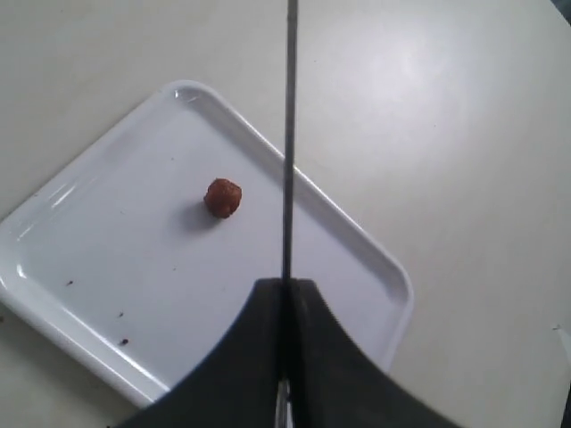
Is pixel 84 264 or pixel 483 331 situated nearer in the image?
pixel 84 264

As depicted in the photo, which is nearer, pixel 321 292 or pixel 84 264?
pixel 84 264

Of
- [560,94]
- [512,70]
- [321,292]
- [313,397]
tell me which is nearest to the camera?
[313,397]

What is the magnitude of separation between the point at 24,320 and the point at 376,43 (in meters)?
0.403

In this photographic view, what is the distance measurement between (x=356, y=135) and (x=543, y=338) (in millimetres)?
281

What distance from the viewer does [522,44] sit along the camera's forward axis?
24.64 inches

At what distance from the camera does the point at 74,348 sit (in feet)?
0.792

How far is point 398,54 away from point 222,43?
0.209 metres

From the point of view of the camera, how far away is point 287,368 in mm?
106

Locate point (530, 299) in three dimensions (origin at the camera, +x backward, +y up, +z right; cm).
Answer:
(-45.6, -10.8, 25.4)

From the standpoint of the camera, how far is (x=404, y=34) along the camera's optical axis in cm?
49.7

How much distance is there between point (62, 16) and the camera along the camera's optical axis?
1.012 ft

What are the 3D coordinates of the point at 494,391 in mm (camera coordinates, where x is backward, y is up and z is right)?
(-392, -175, 187)

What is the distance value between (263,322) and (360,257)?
28.4 cm

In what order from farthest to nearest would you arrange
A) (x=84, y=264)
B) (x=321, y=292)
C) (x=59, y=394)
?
(x=321, y=292), (x=84, y=264), (x=59, y=394)

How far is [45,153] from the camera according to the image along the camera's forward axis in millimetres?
273

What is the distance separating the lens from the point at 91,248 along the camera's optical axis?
26.7 centimetres

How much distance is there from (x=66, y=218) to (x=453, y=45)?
0.475 m

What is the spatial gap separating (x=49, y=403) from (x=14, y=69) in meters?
0.201

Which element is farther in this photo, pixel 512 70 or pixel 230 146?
pixel 512 70

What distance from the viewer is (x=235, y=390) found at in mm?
67

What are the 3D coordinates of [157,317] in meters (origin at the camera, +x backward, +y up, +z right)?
(-0.272, -0.076, -0.078)

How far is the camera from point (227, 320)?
0.293 m
